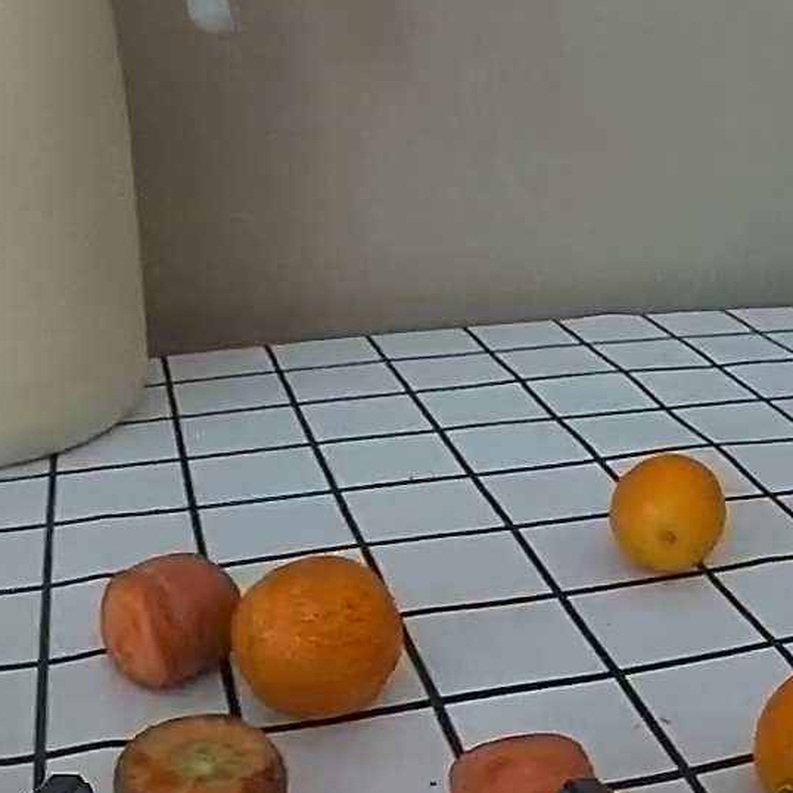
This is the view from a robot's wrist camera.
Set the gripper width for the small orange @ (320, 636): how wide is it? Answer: about 0.038m
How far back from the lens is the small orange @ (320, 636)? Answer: about 0.242m
